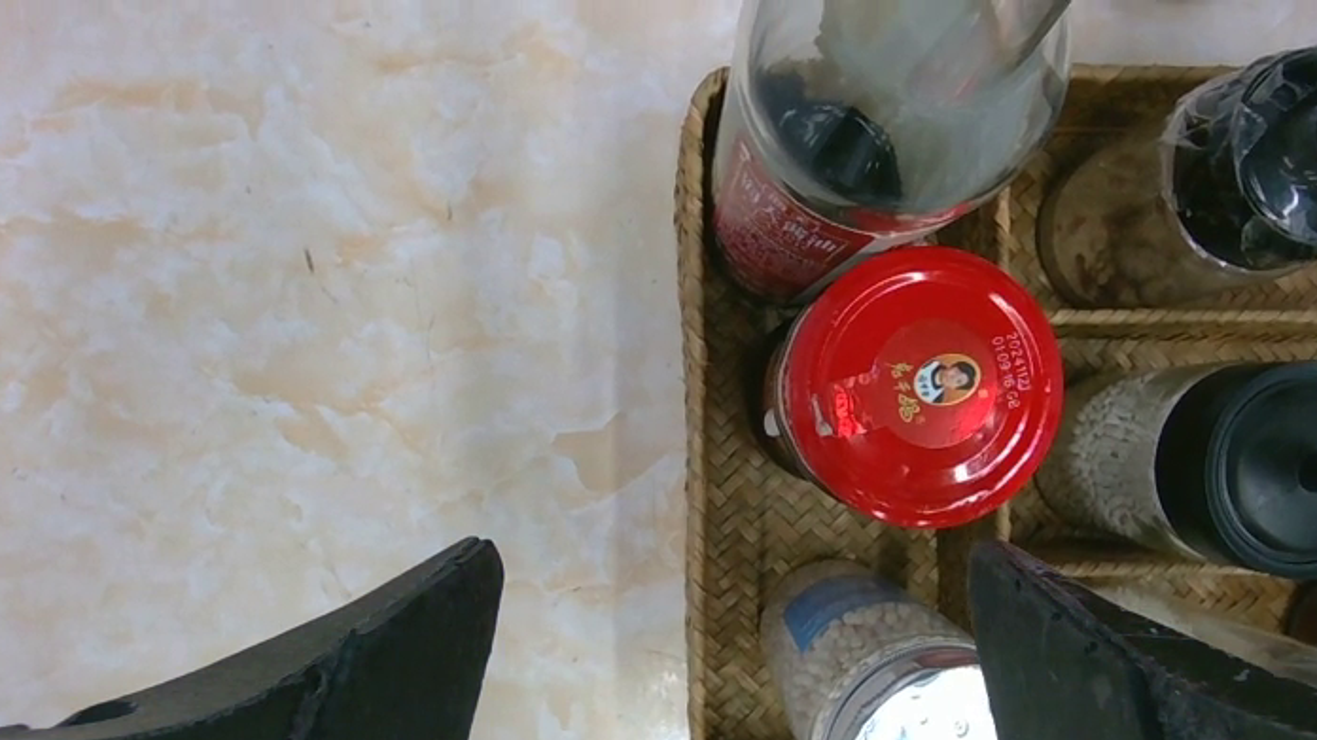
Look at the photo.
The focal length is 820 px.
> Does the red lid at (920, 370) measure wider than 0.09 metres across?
No.
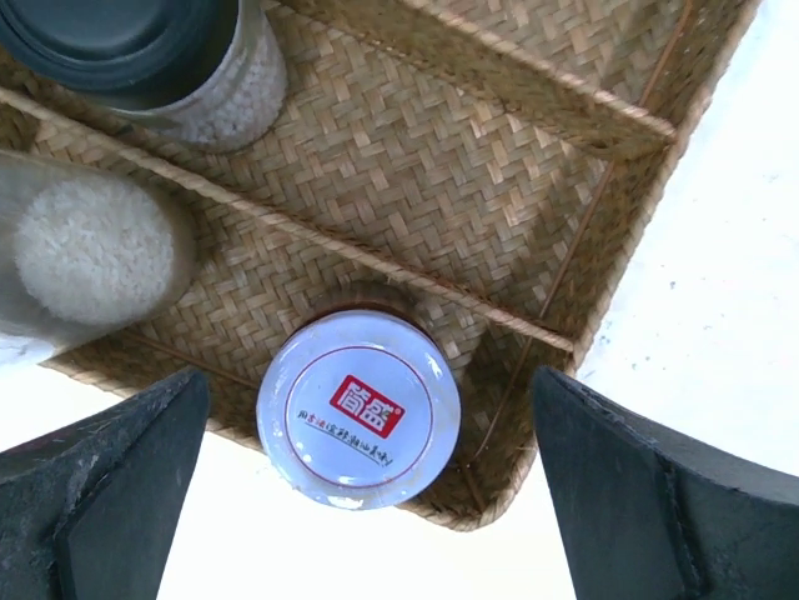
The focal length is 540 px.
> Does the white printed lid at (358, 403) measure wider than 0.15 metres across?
No.
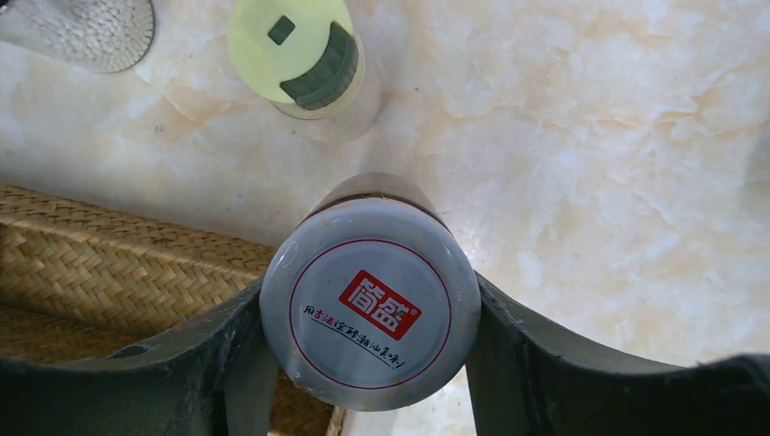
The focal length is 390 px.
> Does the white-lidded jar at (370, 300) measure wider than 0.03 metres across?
Yes.
